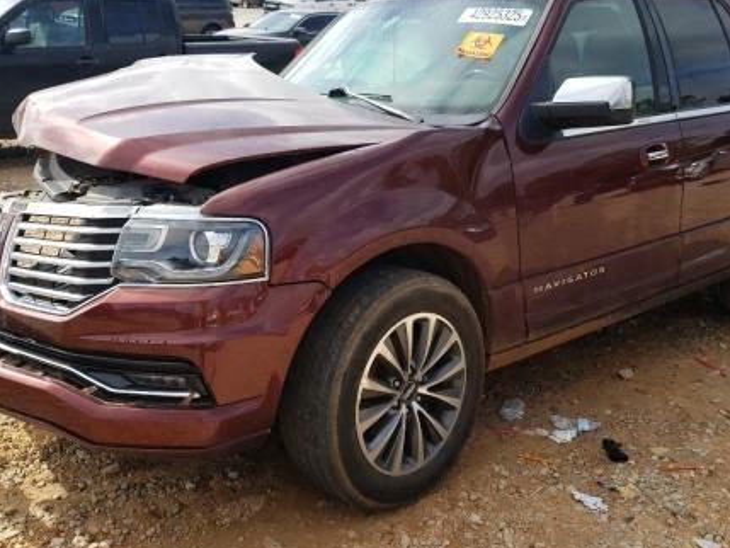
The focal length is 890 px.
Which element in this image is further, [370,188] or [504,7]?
[504,7]

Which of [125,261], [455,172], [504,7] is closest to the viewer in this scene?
[125,261]

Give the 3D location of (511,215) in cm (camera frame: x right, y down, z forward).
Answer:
(56, -23, 340)

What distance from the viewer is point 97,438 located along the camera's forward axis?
2.69 metres

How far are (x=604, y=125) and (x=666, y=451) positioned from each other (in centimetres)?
143

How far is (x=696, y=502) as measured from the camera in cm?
340

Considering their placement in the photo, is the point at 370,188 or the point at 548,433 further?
the point at 548,433

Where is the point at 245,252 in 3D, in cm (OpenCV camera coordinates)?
(-36, -6, 269)

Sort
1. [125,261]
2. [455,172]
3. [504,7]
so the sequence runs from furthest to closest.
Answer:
[504,7] → [455,172] → [125,261]

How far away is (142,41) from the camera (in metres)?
10.2

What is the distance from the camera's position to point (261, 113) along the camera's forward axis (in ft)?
10.7

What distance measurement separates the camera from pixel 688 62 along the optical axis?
169 inches

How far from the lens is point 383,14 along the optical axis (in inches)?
168

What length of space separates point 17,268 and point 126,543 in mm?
996

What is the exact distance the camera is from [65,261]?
2.83 m

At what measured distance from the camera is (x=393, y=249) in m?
3.10

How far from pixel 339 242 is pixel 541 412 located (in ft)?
5.52

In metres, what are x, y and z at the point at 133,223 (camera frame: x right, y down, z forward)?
(-0.71, -0.16, 2.76)

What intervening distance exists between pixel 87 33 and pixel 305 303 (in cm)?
811

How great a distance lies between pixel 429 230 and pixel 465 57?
0.98 meters

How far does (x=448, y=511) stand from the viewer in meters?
3.26

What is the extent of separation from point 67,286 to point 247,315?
0.60 meters

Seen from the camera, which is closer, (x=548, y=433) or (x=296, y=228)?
(x=296, y=228)
